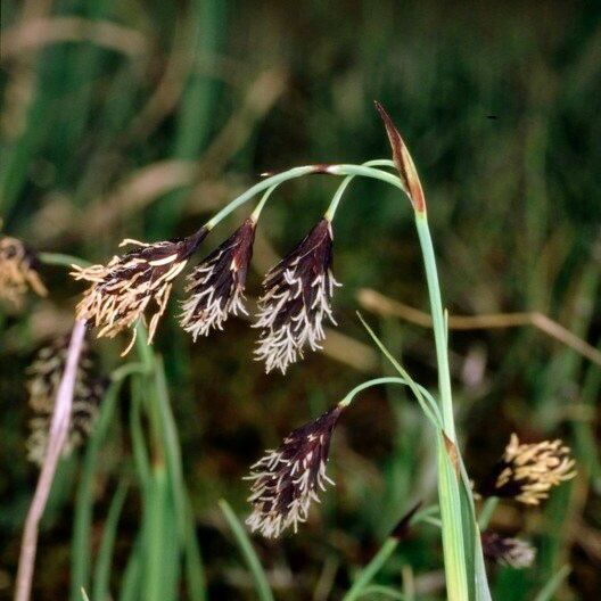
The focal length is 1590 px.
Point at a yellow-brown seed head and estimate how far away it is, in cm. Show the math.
Location: (133, 285)
Edge pixels: (87, 320), (206, 230)
Size in the image = sqrt((206 - 87)**2 + (320 - 230)**2) = 149 px
Physical size ~ 1.8 cm
Distance = focal length * physical size / size in the image = 1590 * 1.8 / 149 = 19.2 cm
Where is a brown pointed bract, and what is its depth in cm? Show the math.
Location: (403, 163)
Edge pixels: (376, 100), (424, 212)
Size in the image = sqrt((424 - 376)**2 + (212 - 100)**2) = 122 px
Physical size ~ 1.5 cm
Distance = focal length * physical size / size in the image = 1590 * 1.5 / 122 = 19.5 cm
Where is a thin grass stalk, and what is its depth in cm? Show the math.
Location: (450, 434)
Edge pixels: (426, 215), (460, 598)
Size in the image = sqrt((460 - 426)**2 + (598 - 215)**2) = 385 px
Physical size ~ 4.7 cm
Distance = focal length * physical size / size in the image = 1590 * 4.7 / 385 = 19.4 cm
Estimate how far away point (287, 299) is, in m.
0.193
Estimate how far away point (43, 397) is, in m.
0.255
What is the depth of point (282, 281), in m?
0.195
